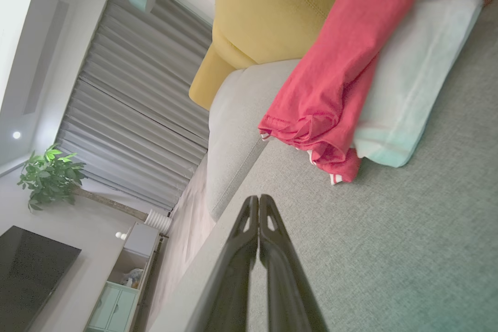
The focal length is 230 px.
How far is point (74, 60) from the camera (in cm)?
293.9
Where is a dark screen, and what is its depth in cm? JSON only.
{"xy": [12, 272], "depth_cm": 192.9}
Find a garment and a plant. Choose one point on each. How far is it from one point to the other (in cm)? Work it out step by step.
Garment: pixel (330, 92), depth ≈ 17.7 cm
Plant: pixel (50, 177), depth ≈ 273.5 cm
Offset across the image ≈ 260.9 cm
Depth offset = 273.5 - 17.7 = 255.8 cm
Straight-line distance = sqrt(offset across the image^2 + depth offset^2) = sqrt(260.9^2 + 255.8^2) = 365.4 cm
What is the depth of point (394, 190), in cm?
15.4
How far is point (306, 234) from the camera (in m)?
0.203
